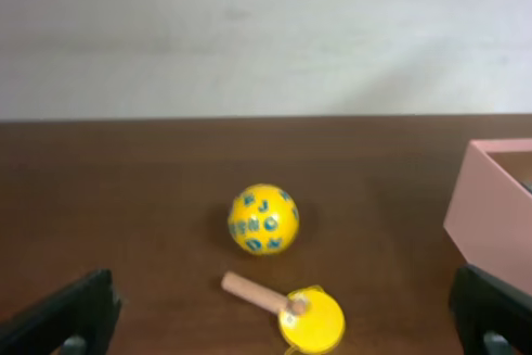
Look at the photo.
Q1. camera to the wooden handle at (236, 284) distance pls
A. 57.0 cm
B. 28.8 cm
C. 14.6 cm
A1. B

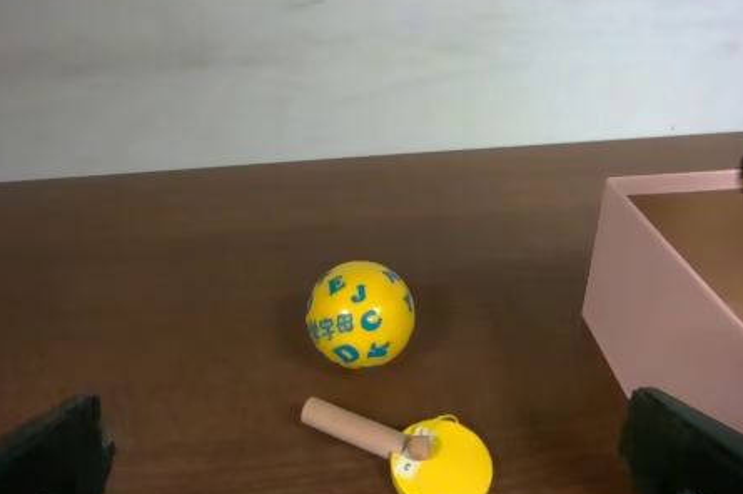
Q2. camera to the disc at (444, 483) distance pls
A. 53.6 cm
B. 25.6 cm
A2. B

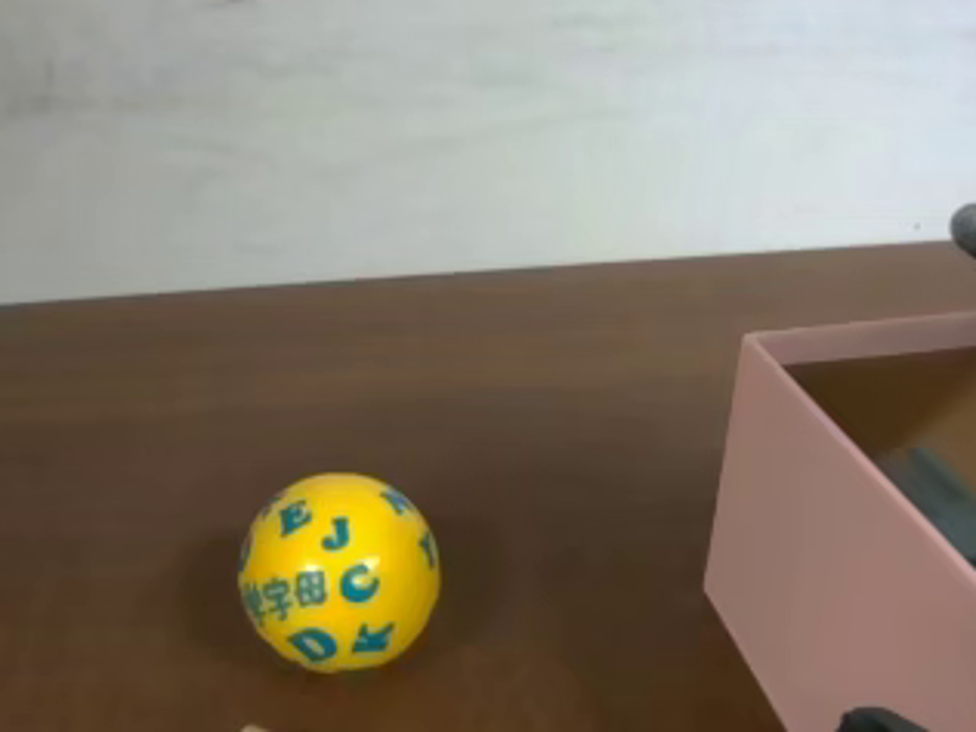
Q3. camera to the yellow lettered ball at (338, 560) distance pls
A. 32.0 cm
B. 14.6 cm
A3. A

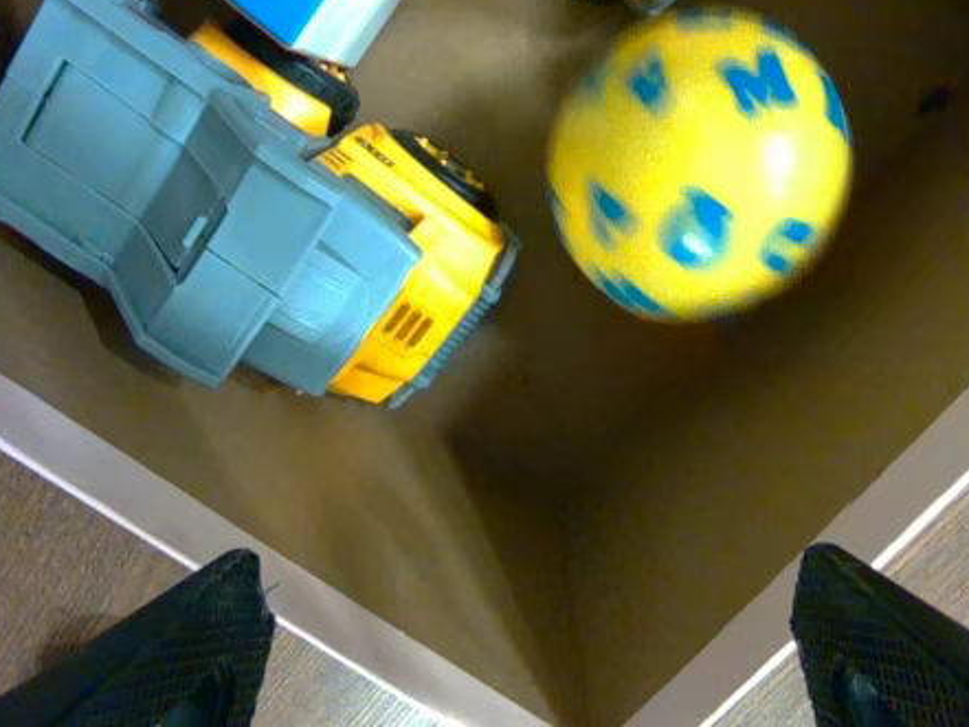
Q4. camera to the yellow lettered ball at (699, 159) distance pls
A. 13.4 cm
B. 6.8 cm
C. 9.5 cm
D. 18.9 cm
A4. A

